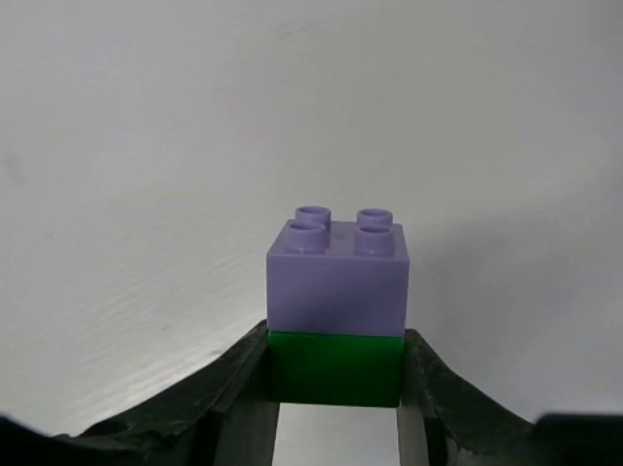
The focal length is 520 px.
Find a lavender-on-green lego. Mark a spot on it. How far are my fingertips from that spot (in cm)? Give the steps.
Where the fingertips would meet: pixel (337, 338), depth ~ 14.9 cm
Lavender-on-green lego: pixel (337, 275), depth ~ 11.6 cm
Ahead = object depth - fingertip depth = 11.6 - 14.9 = -3.3 cm
Right of the fingertips ~ 0.1 cm
Down from the fingertips ~ -1.8 cm
Total distance = sqrt(ahead**2 + right**2 + down**2) = sqrt((-3.3)**2 + 0.1**2 + (-1.8)**2) = 3.8 cm
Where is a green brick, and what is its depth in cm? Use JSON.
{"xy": [316, 368], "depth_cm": 12.4}
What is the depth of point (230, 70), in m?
0.296
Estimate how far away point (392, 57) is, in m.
0.299
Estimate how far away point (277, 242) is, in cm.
12.4
